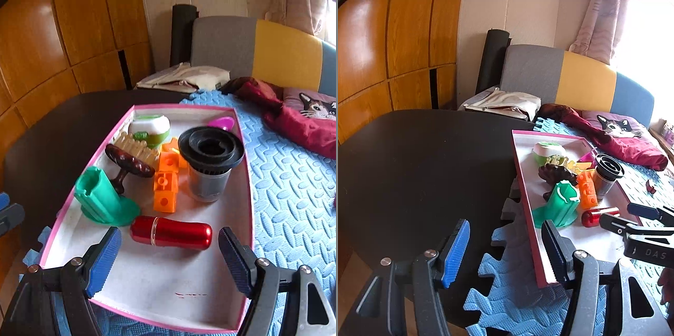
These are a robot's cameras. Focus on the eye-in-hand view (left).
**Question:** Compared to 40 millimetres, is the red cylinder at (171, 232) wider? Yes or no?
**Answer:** no

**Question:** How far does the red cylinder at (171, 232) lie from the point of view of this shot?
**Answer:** around 129 millimetres

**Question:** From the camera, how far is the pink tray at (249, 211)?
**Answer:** around 131 millimetres

